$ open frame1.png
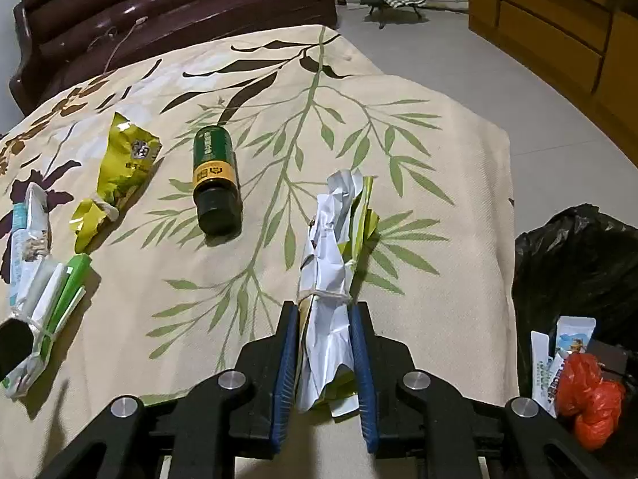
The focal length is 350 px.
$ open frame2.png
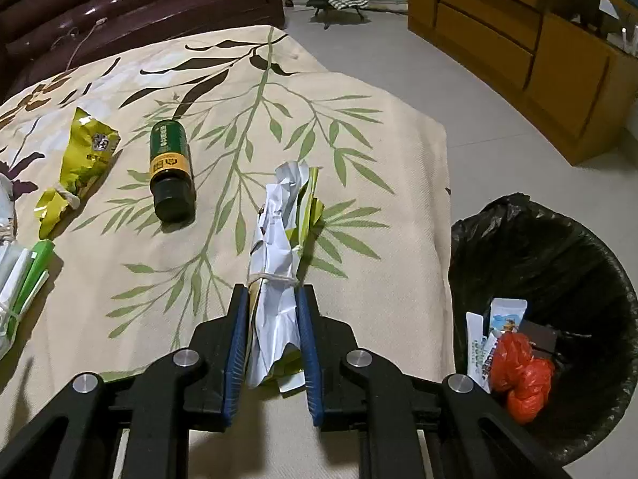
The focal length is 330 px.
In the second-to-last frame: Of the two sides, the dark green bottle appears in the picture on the left.
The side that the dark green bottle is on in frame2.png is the left.
